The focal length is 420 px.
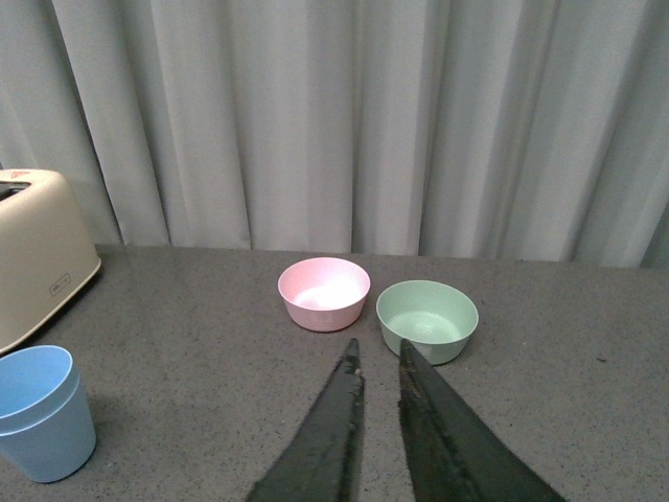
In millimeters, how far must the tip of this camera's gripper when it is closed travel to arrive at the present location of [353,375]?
17

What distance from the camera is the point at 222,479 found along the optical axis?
363 mm

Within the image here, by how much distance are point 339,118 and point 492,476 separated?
1.895 feet

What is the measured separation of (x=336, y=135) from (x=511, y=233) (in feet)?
1.16

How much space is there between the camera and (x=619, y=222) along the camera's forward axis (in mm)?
665

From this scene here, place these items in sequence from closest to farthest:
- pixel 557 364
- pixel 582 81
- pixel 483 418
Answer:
pixel 483 418, pixel 557 364, pixel 582 81

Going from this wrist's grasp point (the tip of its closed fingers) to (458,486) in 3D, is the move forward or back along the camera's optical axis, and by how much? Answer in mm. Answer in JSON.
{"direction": "back", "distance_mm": 38}

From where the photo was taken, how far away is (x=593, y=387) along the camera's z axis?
0.45 metres

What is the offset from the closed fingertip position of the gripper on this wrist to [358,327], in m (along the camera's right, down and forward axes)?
(0.022, 0.070, 0.438)

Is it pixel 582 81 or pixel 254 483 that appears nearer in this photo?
pixel 254 483

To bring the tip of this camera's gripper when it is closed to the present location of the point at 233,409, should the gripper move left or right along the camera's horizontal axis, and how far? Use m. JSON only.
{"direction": "left", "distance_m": 0.113}

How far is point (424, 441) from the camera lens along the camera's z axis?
77mm

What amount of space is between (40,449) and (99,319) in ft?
0.82

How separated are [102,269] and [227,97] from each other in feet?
1.11

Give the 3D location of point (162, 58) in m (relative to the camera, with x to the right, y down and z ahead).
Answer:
(-0.227, -0.261, 0.543)

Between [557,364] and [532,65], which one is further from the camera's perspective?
[532,65]

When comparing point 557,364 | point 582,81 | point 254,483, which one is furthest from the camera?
point 582,81

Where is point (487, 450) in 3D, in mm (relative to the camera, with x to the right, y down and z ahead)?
(24, 31, 65)

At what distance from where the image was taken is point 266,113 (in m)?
0.60

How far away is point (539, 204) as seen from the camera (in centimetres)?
66.8

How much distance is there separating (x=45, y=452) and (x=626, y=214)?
0.80 meters

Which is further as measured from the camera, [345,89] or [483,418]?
[345,89]

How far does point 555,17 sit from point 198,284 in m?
0.62

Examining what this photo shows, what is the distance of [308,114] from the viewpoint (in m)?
0.58

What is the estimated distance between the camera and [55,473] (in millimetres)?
353

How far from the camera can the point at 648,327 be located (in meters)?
0.54

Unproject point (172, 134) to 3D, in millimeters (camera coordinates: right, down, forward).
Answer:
(-237, -178, 606)
